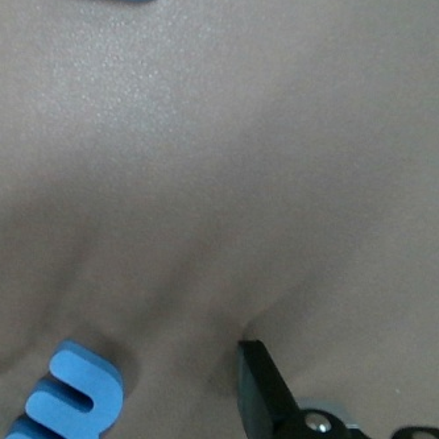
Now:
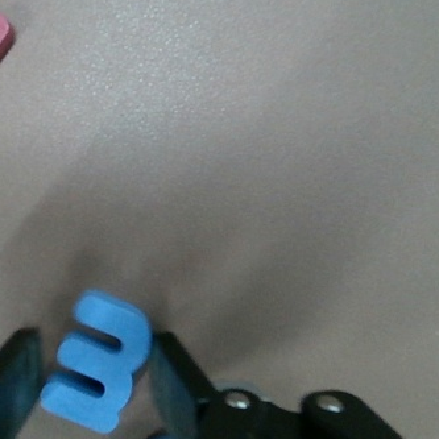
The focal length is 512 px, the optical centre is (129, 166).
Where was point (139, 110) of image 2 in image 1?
[96, 161]
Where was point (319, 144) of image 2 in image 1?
[280, 198]
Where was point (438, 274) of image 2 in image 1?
[399, 332]
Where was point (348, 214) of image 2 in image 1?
[309, 270]
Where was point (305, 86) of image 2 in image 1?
[266, 139]
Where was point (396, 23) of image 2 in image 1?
[359, 76]
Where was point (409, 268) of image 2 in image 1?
[369, 325]
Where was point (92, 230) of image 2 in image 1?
[48, 283]
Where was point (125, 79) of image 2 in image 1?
[83, 130]
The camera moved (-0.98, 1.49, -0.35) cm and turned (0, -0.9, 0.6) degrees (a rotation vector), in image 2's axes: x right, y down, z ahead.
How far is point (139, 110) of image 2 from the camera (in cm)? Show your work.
Same point in image 1: (96, 161)
Lens distortion: small
Without the rotation = (96, 161) rotated by (0, 0.9, -0.6) degrees = (104, 161)
Disparity in y = 161 - 110 = 51 px
Pixels from centre = 161 - 166 = -5 px
Depth = (focal length × move down - pixels from centre × move ahead) / disparity = (512 × 1.49 - (-5) × (-0.35)) / 51 = (762.88 - 1.75) / 51 = 761.13 / 51 = 14.9 cm
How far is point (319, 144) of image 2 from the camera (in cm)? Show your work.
Same point in image 1: (280, 198)
Lens distortion: small
Without the rotation = (280, 198) rotated by (0, 0.9, -0.6) degrees = (289, 197)
Disparity in y = 197 - 144 = 53 px
Pixels from centre = 197 - 166 = 31 px
Depth = (focal length × move down - pixels from centre × move ahead) / disparity = (512 × 1.49 - 31 × (-0.35)) / 53 = (762.88 - (-10.85)) / 53 = 773.73 / 53 = 14.6 cm
